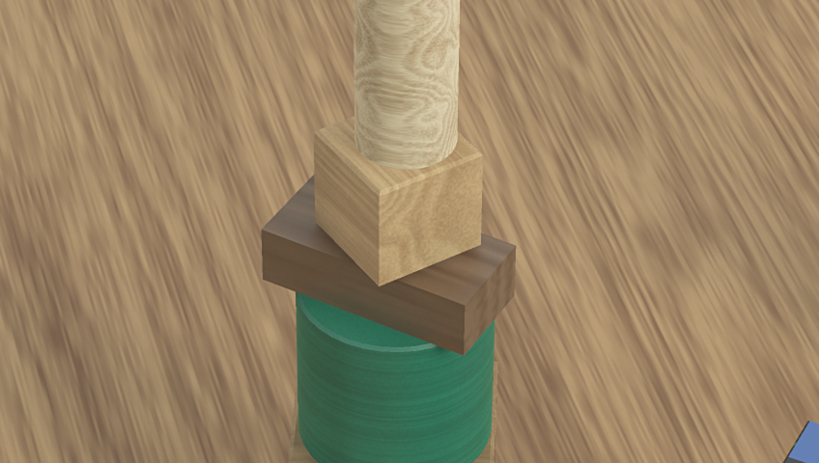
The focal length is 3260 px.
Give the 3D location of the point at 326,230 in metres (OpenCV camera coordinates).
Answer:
(-0.023, 0.000, 0.918)

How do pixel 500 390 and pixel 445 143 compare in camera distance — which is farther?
pixel 500 390

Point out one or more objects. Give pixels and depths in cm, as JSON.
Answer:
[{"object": "block", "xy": [396, 204], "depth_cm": 88.6}]

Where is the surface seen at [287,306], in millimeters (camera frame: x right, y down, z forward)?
(-41, 25, 1101)

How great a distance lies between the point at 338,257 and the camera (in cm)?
91.2

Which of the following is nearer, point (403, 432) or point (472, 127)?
point (403, 432)

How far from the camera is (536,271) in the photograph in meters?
1.116

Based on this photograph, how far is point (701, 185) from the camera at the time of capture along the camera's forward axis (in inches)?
45.38

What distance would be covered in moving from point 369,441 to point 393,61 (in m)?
0.126

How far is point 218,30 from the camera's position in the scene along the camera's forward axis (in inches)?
48.14

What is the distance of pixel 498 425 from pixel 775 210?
0.489 ft

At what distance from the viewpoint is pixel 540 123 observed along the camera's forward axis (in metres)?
1.180

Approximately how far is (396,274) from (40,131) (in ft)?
1.001

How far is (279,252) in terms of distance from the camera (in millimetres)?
923

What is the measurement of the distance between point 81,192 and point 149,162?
28 mm

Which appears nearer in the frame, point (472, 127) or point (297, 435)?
point (297, 435)

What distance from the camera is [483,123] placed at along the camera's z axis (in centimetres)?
117.9

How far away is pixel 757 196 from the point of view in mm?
1148
